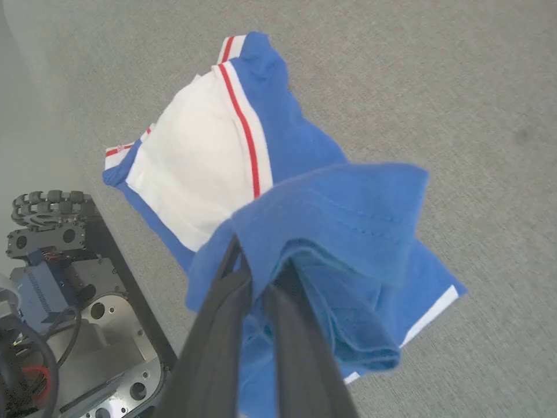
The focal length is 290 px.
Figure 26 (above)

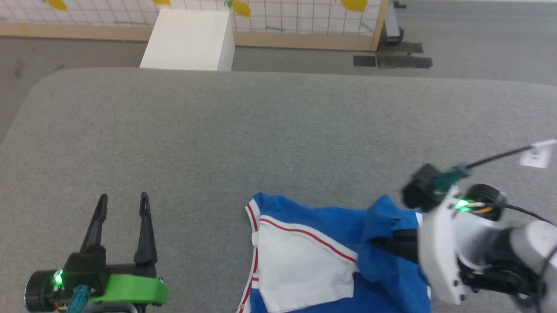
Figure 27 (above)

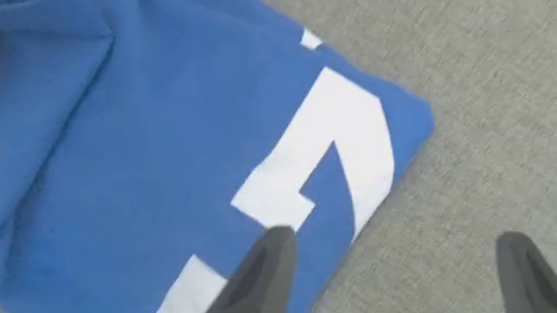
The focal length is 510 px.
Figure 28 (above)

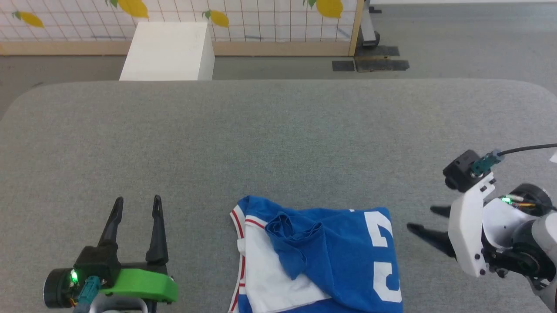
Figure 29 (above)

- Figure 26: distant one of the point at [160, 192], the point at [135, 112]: The point at [135, 112]
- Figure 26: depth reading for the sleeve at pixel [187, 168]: 8.7 in
